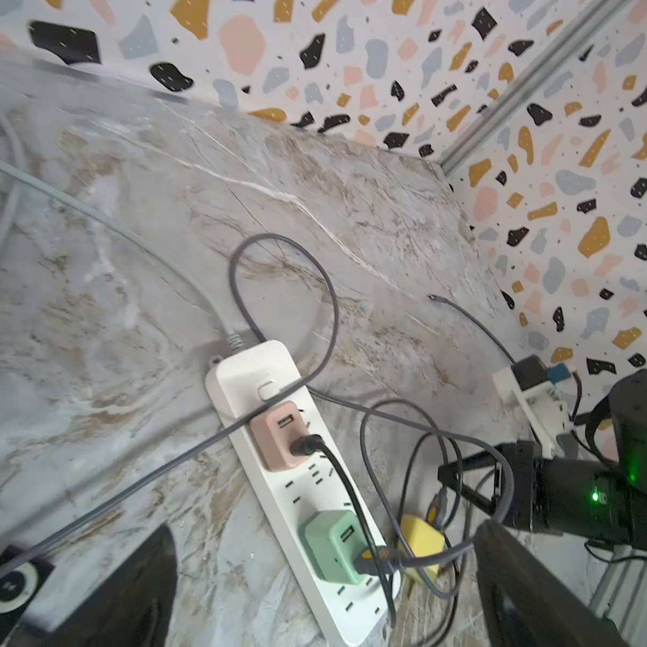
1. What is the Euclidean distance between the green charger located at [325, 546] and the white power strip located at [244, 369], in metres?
0.139 metres
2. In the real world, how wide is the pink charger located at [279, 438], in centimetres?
4.2 centimetres
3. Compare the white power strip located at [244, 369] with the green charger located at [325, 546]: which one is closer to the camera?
the green charger
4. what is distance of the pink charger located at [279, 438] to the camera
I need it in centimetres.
24.8 centimetres
